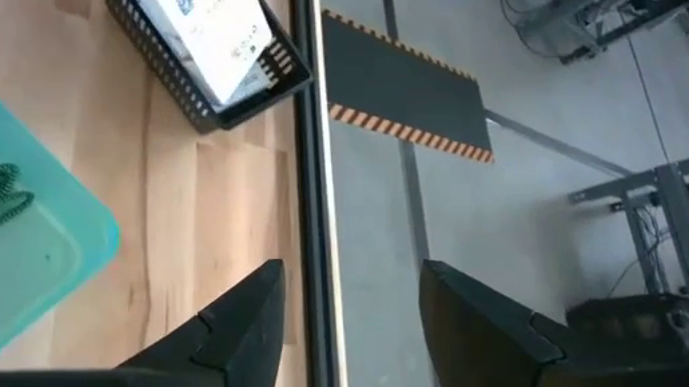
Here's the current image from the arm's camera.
> Can you measure the point at (514, 283) to the point at (107, 364), in m? Just the number.
2.11
> Measure the point at (426, 116) to the point at (481, 222), straight line. In m, please. Just the number.
0.56
> Kindly provide the distance between the point at (469, 152) and the point at (438, 215). In m, please. Just the number.
0.44
> Check whether the distance from the camera to the point at (642, 42) exceeds 6m. True or false?
False
